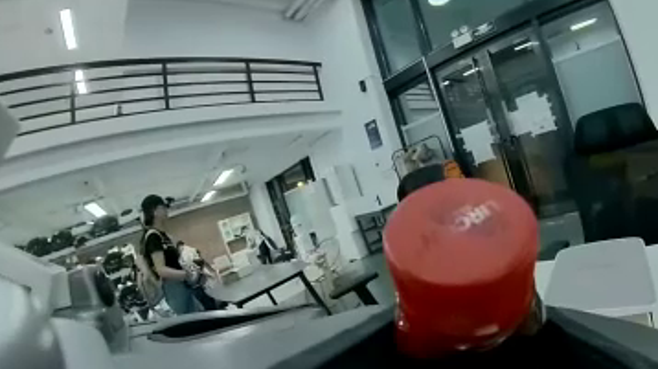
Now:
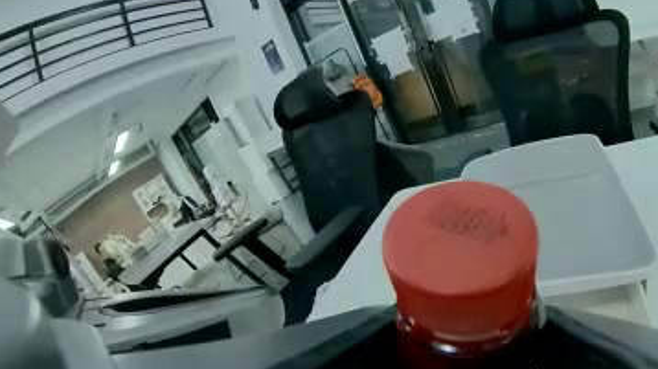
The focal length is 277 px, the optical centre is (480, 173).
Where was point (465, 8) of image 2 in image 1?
[545, 107]
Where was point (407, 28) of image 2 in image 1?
[492, 122]
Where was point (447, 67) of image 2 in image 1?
[526, 158]
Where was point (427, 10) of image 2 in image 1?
[511, 107]
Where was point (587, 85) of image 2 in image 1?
[651, 185]
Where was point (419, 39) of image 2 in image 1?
[503, 132]
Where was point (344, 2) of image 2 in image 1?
[440, 95]
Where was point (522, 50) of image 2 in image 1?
[597, 155]
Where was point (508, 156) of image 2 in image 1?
[585, 249]
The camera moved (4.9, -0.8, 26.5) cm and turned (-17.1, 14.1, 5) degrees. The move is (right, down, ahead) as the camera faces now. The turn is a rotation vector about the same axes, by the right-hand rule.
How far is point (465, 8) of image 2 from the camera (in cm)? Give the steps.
Same point in image 1: (545, 107)
Lens distortion: too large to triangulate
Estimated depth ≈ 269.3 cm
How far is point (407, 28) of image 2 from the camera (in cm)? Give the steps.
Same point in image 1: (492, 122)
Lens distortion: too large to triangulate
Estimated depth ≈ 289.8 cm
